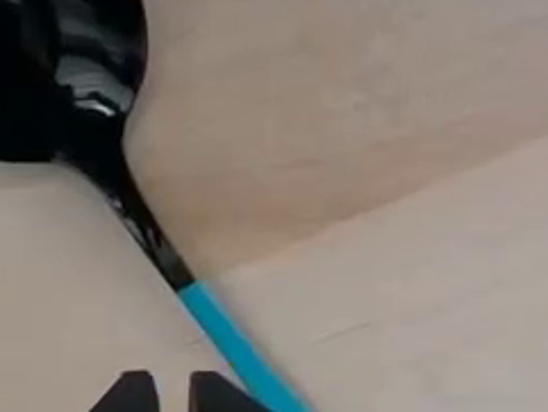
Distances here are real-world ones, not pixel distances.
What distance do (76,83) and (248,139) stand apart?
3.3 cm

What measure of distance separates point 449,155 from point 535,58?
20mm

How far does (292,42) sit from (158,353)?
0.069 meters

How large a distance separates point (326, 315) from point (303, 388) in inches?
0.84

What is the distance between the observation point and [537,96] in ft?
0.460

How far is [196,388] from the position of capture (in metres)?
0.097

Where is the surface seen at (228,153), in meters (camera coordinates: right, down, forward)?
(-0.008, -0.009, 0.131)

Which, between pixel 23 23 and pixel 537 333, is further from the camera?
pixel 537 333

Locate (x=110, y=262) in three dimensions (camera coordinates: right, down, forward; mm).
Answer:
(-31, 11, 138)

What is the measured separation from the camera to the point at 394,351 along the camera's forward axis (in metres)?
0.167

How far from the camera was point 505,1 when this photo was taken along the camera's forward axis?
0.129m

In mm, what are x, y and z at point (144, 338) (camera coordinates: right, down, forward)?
(-27, 27, 149)

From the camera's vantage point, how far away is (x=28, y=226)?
12.9 cm

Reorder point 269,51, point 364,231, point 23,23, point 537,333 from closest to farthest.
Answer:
point 23,23, point 269,51, point 364,231, point 537,333

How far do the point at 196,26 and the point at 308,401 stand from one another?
0.091 meters

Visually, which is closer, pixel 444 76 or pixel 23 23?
pixel 23 23

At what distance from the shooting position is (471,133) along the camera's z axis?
0.141 meters

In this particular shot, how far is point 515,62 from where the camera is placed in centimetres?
13.6

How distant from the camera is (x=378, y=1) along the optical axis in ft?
0.406

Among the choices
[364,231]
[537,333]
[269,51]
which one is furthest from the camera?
[537,333]

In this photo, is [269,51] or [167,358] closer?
[269,51]

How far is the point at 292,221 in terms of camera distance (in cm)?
14.2
